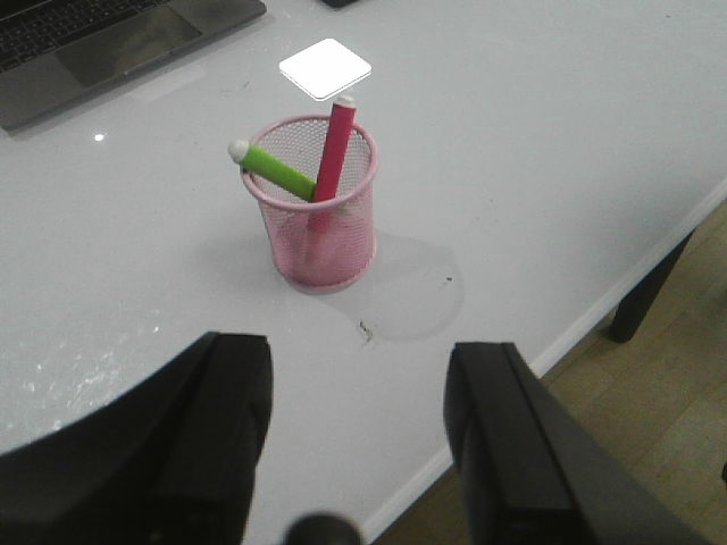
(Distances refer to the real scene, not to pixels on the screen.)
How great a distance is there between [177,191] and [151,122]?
0.099 metres

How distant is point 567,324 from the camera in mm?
389

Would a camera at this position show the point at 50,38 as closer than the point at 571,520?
No

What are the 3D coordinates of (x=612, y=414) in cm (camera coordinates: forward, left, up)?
(107.8, -47.7, -32.2)

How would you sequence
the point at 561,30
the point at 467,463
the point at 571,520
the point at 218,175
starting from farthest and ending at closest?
the point at 561,30
the point at 218,175
the point at 467,463
the point at 571,520

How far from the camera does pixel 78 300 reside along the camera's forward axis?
1.361 feet

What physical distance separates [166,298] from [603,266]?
1.064 feet

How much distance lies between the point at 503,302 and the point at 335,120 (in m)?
0.175

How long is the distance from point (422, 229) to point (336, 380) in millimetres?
141

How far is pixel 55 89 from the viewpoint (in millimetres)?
551

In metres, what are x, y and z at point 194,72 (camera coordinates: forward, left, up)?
(0.574, 0.174, 0.180)

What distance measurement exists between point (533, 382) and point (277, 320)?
1.026 feet

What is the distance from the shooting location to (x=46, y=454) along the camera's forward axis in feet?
0.238

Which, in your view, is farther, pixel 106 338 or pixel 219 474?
pixel 106 338

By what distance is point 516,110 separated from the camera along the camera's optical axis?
52.0cm

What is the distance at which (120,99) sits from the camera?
1.811ft

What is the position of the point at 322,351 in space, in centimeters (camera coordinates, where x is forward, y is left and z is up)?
(38.2, 2.9, -7.2)

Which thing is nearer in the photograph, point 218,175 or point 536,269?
point 536,269

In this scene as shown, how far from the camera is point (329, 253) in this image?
37.7cm

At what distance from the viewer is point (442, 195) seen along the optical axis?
1.514 feet

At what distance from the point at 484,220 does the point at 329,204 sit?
16.4 centimetres

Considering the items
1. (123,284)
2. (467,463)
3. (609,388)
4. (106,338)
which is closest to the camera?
(467,463)

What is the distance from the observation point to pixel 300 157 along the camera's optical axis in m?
0.394
